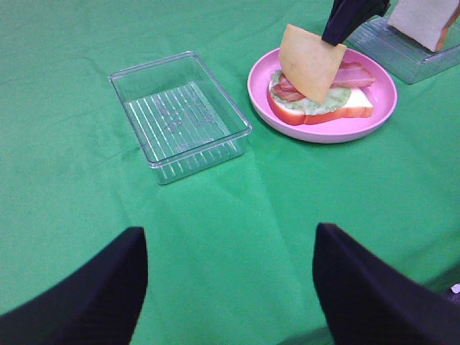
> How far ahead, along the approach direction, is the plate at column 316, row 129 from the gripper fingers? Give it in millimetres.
370
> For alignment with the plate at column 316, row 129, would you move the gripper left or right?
right
